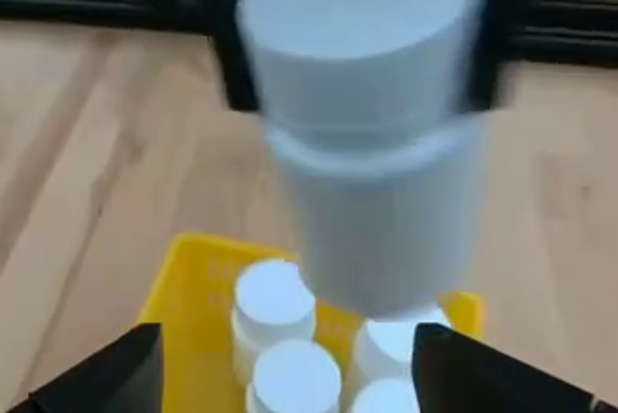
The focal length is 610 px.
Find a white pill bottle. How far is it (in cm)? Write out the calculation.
Pixel: (360, 4)
Edge pixels: (264, 118), (479, 118)
Size in pixels = 479 − 264 = 215 px
Real size ≈ 3.6 cm
Depth = focal length × real size / size in pixels = 610 × 3.6 / 215 = 10.2 cm
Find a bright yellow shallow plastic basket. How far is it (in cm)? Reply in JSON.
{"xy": [217, 402], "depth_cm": 31.5}
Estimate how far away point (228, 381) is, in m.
0.321
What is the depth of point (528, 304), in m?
0.347
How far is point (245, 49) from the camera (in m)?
0.108
